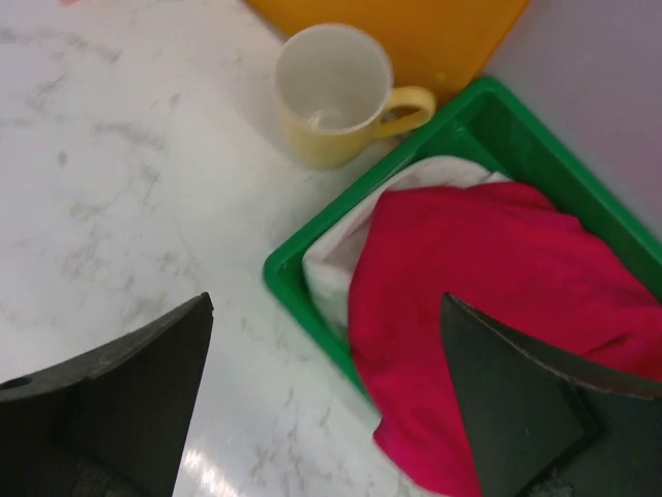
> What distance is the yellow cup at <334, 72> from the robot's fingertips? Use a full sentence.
The yellow cup at <334, 72> is located 8.7 in from the end effector's fingertips.
